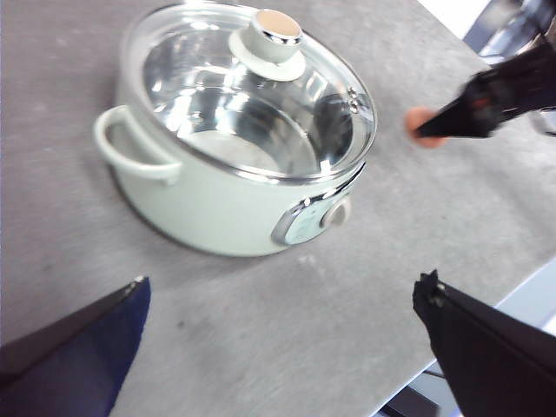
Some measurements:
How far forward is the pot @ (240,125), measured from the fingertips along where the gripper points? -> 0.380 m
How far left or right of the fingertips is the pot @ (240,125)? -> left by 0.055 m
